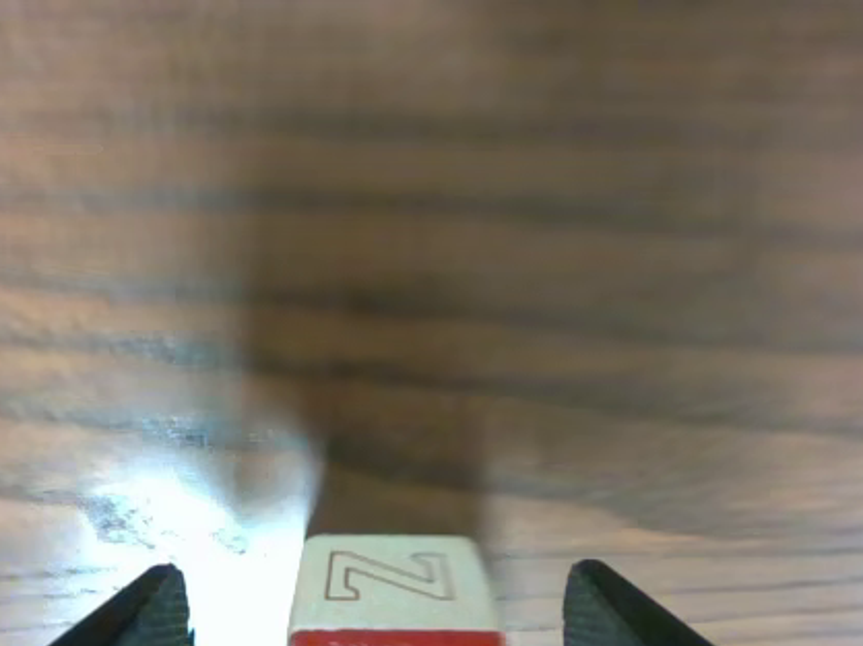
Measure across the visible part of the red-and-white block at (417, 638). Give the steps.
True size ≈ 2.9 cm
Opposite edges: (290, 638), (502, 638)
Size in pixels = 502 − 290 = 212 px
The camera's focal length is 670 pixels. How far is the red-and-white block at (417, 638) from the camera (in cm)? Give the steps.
Depth = focal length × true size ÷ size in pixels = 670 × 2.9 ÷ 212 = 9.2 cm
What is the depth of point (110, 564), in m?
0.120
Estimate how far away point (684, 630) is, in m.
0.073
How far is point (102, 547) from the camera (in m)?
0.119
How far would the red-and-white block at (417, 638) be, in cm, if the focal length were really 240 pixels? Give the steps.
Depth = focal length × true size ÷ size in pixels = 240 × 2.9 ÷ 212 = 3.3 cm
